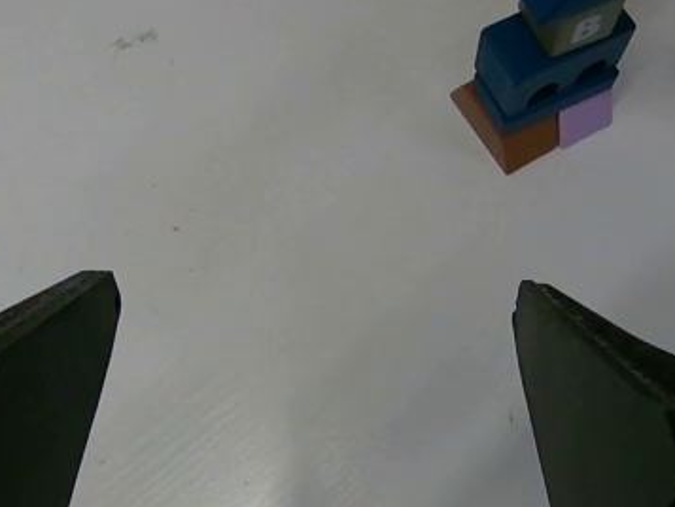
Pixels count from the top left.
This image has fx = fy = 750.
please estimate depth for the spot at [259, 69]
38.8 cm
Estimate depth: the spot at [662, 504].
8.3 cm
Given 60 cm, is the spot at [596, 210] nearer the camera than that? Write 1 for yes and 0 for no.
1
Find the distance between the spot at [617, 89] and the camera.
37.1 cm
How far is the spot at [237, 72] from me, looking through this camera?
38.9 cm
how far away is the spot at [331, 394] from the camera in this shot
33.2 cm
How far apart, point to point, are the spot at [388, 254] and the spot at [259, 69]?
12.3 cm
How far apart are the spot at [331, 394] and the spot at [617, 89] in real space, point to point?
20.8 cm
